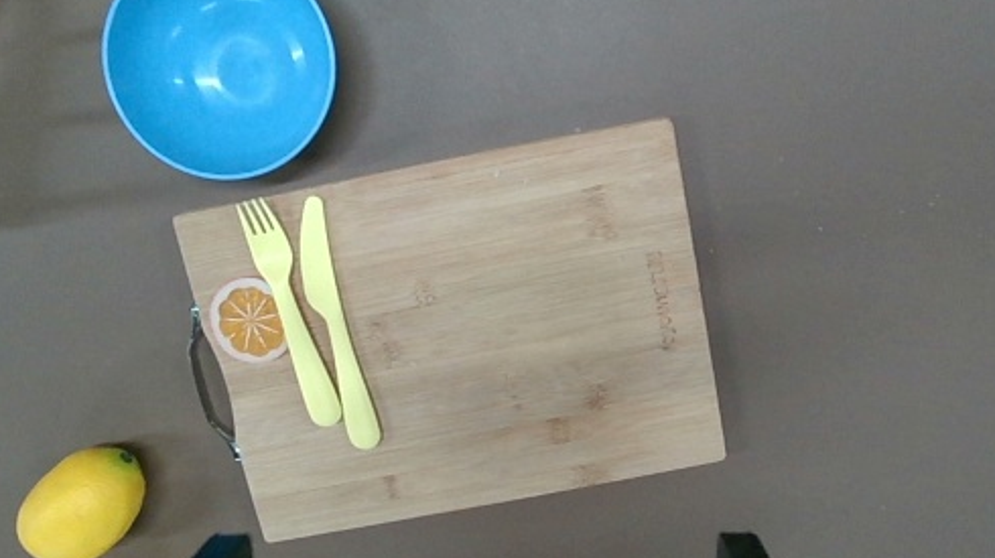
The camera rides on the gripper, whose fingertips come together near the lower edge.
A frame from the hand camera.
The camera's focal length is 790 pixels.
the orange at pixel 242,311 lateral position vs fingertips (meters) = left 0.184
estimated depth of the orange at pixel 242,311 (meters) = 0.517
